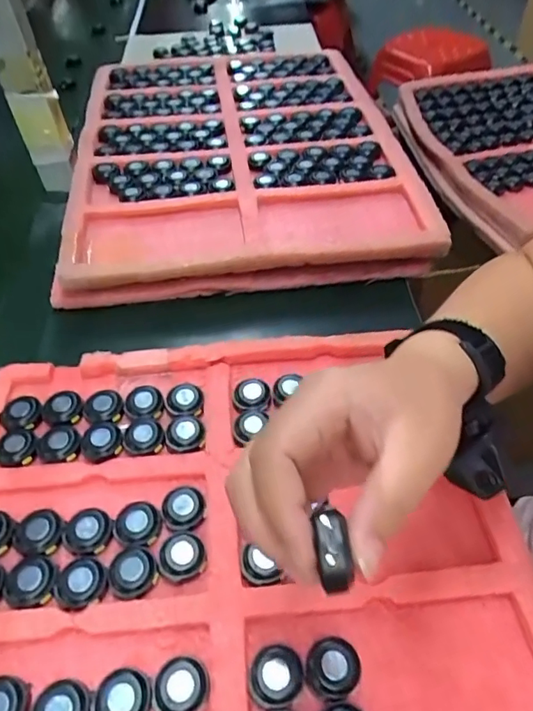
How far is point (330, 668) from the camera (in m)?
0.274
